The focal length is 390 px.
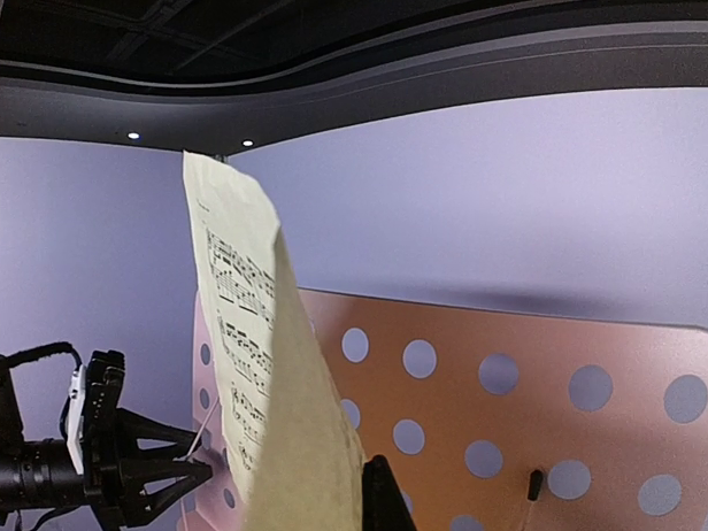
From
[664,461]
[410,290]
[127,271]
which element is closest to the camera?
[664,461]

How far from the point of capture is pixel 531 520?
0.143m

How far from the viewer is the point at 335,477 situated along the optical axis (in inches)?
2.76

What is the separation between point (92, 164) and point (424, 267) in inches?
25.76

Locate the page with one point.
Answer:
[270,368]

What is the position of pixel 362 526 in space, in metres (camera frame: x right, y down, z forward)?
(0.002, 0.052, 0.066)

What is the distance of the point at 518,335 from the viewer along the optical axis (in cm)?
16.2

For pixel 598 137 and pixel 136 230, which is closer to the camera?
pixel 598 137

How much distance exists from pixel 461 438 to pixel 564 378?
0.191 feet

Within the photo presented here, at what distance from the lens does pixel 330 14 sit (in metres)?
2.347

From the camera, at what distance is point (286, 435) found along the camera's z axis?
0.069m

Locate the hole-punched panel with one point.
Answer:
(546, 420)

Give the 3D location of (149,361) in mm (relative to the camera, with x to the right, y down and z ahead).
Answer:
(-448, 211, 760)

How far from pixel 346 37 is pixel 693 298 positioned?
99.64 inches

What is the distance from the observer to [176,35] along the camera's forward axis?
2.300m

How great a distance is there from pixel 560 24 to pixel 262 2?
1.838 meters

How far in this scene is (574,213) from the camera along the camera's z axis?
1.504 feet

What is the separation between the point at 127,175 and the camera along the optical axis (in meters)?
0.698

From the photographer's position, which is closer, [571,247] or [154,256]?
[571,247]
